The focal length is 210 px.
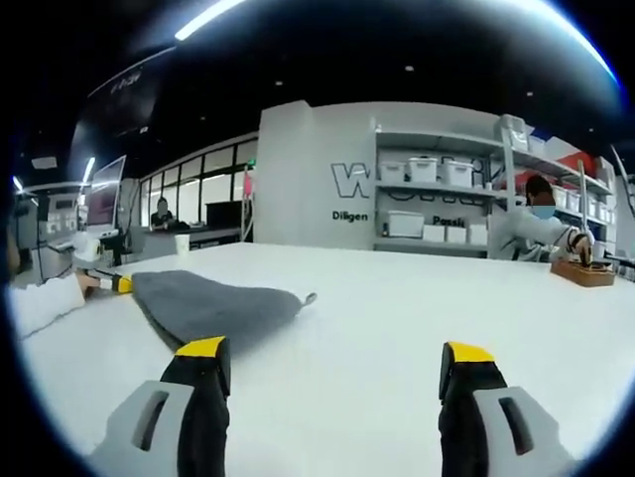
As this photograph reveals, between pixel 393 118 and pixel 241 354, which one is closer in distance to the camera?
pixel 241 354

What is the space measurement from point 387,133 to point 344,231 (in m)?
1.340

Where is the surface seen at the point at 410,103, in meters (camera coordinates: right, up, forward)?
(1.112, 1.980, 2.231)

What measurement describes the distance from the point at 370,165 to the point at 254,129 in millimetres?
2326

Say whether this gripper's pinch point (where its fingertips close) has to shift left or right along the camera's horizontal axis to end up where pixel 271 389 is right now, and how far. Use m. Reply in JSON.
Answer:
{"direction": "left", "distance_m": 0.064}

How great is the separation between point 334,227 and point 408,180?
3.700 feet

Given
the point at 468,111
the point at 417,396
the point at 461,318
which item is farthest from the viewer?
the point at 468,111

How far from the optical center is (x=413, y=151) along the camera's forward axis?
7.494 feet

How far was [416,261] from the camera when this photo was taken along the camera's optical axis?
765mm

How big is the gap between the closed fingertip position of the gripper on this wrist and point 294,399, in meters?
0.088

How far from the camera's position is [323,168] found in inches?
105.15

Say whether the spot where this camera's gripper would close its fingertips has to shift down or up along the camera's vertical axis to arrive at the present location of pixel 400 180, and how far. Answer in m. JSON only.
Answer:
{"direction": "up", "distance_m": 0.761}

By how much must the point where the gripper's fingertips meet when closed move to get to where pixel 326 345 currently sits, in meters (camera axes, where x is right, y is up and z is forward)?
(-0.014, -0.063, 0.111)

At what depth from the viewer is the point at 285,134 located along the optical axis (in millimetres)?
2619

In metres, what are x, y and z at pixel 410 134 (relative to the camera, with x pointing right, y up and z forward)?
(0.831, 1.164, 1.817)

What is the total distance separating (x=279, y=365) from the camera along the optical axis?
0.637ft

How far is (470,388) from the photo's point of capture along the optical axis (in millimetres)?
63

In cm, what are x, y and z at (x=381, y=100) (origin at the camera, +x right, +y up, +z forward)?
(72.4, 203.8, 232.7)

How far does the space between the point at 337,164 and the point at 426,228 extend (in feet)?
4.594

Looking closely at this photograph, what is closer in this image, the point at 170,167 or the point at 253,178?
the point at 253,178

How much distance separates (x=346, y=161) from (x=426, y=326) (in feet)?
8.633

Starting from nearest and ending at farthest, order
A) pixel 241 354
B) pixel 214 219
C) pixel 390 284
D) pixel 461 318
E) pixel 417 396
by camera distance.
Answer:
pixel 417 396
pixel 241 354
pixel 461 318
pixel 390 284
pixel 214 219

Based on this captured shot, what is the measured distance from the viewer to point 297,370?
0.619ft

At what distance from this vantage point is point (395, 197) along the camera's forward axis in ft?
8.123

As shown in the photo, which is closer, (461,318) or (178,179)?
(461,318)

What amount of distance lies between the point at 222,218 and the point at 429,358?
13.624 feet

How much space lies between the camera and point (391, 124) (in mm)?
2357
